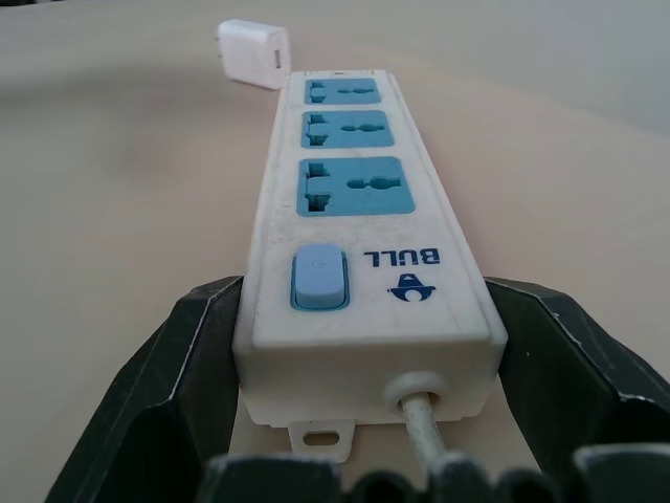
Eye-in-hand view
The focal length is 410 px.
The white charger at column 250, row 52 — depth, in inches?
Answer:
about 9.9 in
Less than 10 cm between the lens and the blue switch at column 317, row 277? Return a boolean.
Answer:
true
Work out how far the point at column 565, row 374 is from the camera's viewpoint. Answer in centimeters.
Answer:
about 6.4 cm
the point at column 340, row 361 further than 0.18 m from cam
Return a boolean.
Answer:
false
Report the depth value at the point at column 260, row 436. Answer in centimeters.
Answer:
about 10.8 cm
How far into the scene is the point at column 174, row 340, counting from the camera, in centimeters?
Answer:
about 6.6 cm
